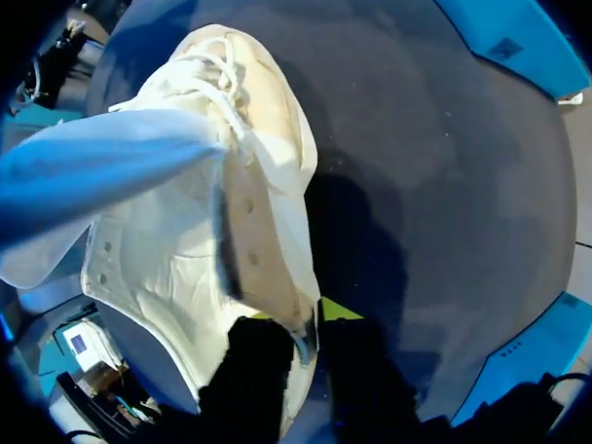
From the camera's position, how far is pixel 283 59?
5.60 inches

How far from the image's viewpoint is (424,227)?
5.68 inches

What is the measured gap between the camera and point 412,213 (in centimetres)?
14.5

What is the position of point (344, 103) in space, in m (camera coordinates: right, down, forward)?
(0.037, -0.095, 0.142)

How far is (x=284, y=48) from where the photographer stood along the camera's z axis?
141 millimetres

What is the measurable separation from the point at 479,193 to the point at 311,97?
176 mm

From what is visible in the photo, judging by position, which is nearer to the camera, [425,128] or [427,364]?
[425,128]

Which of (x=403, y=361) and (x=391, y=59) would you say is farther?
(x=403, y=361)

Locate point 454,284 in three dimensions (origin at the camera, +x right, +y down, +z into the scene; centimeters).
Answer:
(14.9, 6.0, 14.5)

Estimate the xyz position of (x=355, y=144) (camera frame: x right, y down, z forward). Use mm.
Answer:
(45, -60, 145)

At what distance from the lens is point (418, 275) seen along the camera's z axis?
0.15 metres

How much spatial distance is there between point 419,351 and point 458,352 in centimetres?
7.0

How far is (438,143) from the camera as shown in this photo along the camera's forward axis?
0.441 ft

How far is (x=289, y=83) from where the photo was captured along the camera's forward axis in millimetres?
145

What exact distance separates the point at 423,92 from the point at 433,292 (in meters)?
0.18

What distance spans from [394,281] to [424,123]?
13.8cm

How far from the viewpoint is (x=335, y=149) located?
147 mm

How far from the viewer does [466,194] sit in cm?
13.5

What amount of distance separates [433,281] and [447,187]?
0.08 meters
